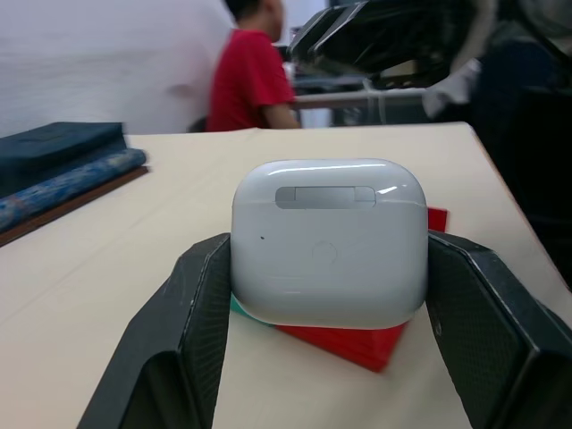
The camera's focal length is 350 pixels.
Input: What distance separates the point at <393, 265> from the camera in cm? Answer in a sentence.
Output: From where the picture was taken, the point at <393, 265> is about 8.5 centimetres away.
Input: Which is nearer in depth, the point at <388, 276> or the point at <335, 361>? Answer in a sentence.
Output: Between the point at <388, 276> and the point at <335, 361>, the lens is nearest to the point at <388, 276>.
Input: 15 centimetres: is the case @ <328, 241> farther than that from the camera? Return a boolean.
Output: False
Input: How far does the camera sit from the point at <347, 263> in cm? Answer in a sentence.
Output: The estimated depth of the point at <347, 263> from the camera is 8.7 centimetres.
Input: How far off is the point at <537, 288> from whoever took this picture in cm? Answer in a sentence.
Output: From the lens, the point at <537, 288> is about 24.9 centimetres away.
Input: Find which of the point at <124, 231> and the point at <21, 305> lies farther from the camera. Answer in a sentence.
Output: Between the point at <124, 231> and the point at <21, 305>, the more distant from the lens is the point at <124, 231>.
